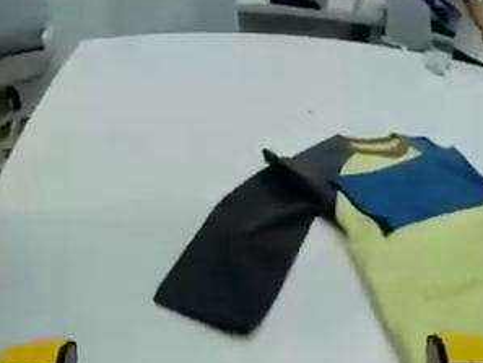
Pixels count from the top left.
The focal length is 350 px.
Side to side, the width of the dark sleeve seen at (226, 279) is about 90 mm.
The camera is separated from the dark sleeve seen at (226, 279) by 281 mm.
